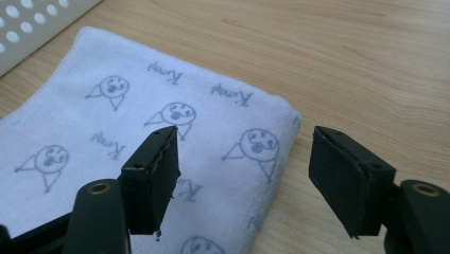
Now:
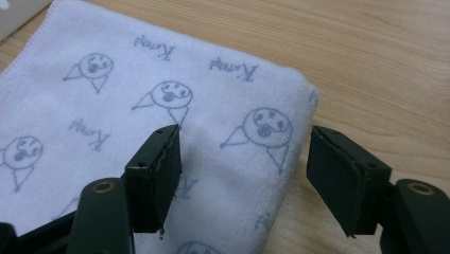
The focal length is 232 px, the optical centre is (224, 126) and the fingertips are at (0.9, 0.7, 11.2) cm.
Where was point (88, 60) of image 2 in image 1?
[108, 82]
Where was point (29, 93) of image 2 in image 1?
[57, 108]
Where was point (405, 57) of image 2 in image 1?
[375, 86]
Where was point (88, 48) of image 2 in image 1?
[108, 71]
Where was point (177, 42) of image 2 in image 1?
[184, 70]
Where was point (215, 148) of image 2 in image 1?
[217, 159]
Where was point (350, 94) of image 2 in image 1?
[329, 116]
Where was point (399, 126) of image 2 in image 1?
[367, 144]
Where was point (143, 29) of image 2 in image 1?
[156, 56]
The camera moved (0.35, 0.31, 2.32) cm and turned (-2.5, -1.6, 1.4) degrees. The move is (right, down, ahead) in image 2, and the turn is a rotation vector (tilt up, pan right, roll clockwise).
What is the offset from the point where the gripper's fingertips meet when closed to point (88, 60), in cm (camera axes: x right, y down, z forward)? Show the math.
Match in image 1: (108, 82)
Lens distortion: small
Without the rotation = (108, 82) rotated by (2.5, 1.6, -1.4) degrees = (114, 75)
Parallax in x = 114 - 88 = 26 px
Pixels from centre = 114 - 224 = -110 px
Depth = (focal length · move right - pixels from centre · move ahead) / parallax = (232 · 0.35 - (-110) · 2.32) / 26 = (81.2 - (-255.2)) / 26 = 336.4 / 26 = 12.9 cm
Right of the camera = (x - centre x) · depth / focal length = (88 - 224) · 12.9 / 232 = -7.6 cm
Down from the camera = (y - centre y) · depth / focal length = (60 - 126) · 12.9 / 232 = -3.7 cm
Offset = (right, down, depth) - fingertips = (-7.6, -3.7, 12.9) - (0.9, 0.7, 11.2) = (-8.5, -4.4, 1.7) cm
Between the fingers? no
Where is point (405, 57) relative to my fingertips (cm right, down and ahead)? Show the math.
Match in image 1: (375, 86)
Lens distortion: small
Without the rotation = (375, 86) rotated by (2.5, 1.6, -1.4) degrees = (385, 71)
Parallax in x = 385 - 405 = -20 px
Pixels from centre = 385 - 224 = 161 px
Depth = (focal length · move right - pixels from centre · move ahead) / parallax = (232 · 0.35 - 161 · 2.32) / (-20) = (81.2 - 373.52) / (-20) = -292.32 / (-20) = 14.6 cm
Right of the camera ≈ 11.6 cm
Down from the camera ≈ -4.5 cm
Offset = (right, down, depth) - fingertips = (11.6, -4.5, 14.6) - (0.9, 0.7, 11.2) = (10.7, -5.2, 3.4) cm
Between the fingers? no
